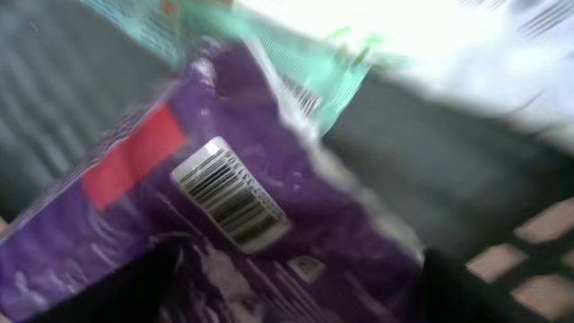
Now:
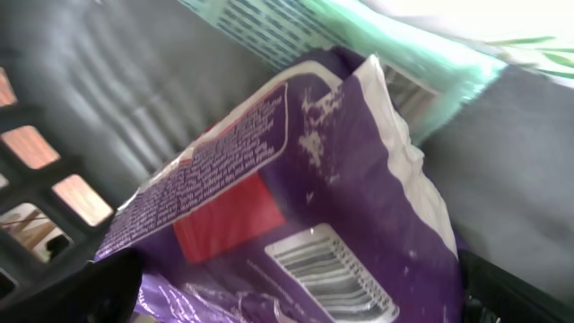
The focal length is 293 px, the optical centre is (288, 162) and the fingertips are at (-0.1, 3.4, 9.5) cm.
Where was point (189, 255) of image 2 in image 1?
[99, 199]
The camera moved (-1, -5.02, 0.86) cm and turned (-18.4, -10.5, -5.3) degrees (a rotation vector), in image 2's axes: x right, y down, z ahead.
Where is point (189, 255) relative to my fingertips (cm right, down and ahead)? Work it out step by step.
In image 1: (99, 199)
Lens distortion: small
Without the rotation = (99, 199) rotated by (18.4, 10.5, 5.3) degrees = (167, 91)
Disparity in y = 91 − 255 = -164 px
Pixels from centre = 91 − 162 = -71 px
Depth = (focal length × move down − pixels from centre × move ahead) / disparity = (293 × (-5.02) − (-71) × 0.86) / (-164) = (-1470.86 − (-61.06)) / (-164) = -1409.8 / (-164) = 8.6 cm
Right of the camera = (x − centre x) × depth / focal length = (189 − 288) × 8.6 / 293 = -2.9 cm
Down from the camera = (y − centre y) × depth / focal length = (255 − 162) × 8.6 / 293 = 2.7 cm
Offset = (right, down, depth) − fingertips = (-2.9, 2.7, 8.6) − (-0.1, 3.4, 9.5) = (-2.8, -0.7, -0.9) cm
Would the fingertips close on that exact spot? maybe
